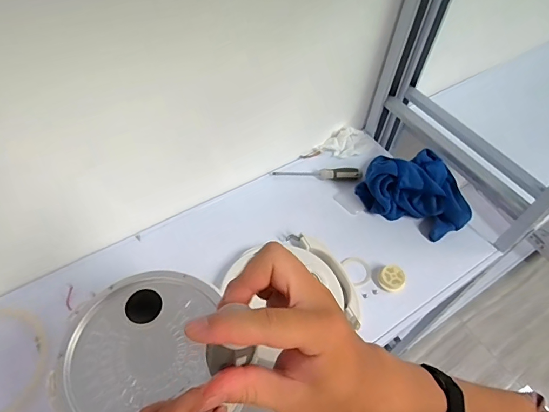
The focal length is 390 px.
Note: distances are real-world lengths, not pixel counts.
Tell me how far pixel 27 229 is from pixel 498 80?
0.939 meters

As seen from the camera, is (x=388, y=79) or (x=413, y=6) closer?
(x=413, y=6)

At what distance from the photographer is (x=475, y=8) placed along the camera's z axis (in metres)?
0.728

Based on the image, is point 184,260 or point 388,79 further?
point 388,79

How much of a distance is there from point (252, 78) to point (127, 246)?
42.6 cm

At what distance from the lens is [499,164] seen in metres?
0.774

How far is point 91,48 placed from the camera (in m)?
0.757

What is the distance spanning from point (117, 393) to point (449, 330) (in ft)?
5.287

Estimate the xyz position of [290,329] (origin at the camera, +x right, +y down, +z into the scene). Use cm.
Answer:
(0.9, 6.8, 21.6)

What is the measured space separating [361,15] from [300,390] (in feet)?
2.302

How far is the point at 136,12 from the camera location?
2.532 ft

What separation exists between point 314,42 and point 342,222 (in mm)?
365

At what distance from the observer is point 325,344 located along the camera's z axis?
0.738 ft

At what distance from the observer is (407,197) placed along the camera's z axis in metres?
0.764

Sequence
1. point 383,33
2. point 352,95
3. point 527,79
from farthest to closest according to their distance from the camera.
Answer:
point 352,95 → point 383,33 → point 527,79

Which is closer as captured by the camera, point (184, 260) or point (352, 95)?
point (184, 260)

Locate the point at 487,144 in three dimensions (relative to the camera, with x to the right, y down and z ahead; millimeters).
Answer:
(432, -125, 794)

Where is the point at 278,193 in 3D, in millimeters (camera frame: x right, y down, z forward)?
(9, -27, 828)

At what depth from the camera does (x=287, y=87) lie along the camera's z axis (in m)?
0.823

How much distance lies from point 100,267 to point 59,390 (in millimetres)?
322

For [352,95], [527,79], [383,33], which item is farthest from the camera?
[352,95]

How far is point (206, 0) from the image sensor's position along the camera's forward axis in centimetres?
76.8

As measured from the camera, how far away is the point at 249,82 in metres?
0.831
